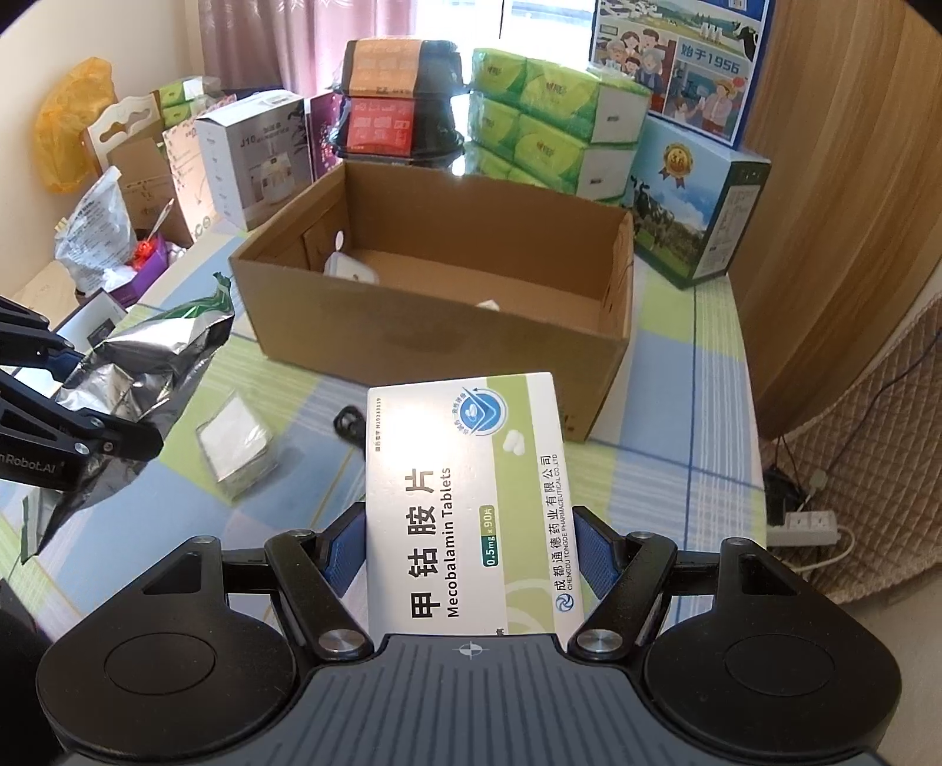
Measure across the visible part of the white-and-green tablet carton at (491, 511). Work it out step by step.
Physical span ≈ 6.3 cm
Opposite edges: (366, 516), (571, 509)
Span in the image = √((571 − 366)² + (516 − 509)²) = 205 px
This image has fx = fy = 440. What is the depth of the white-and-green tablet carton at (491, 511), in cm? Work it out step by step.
Distance = focal length × physical span ÷ span in the image = 440 × 6.3 ÷ 205 = 13.5 cm
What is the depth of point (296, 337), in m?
0.387
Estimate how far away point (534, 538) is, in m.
0.125
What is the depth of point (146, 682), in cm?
3.8
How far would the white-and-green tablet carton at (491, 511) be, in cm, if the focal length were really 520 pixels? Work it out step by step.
Distance = focal length × physical span ÷ span in the image = 520 × 6.3 ÷ 205 = 16.0 cm
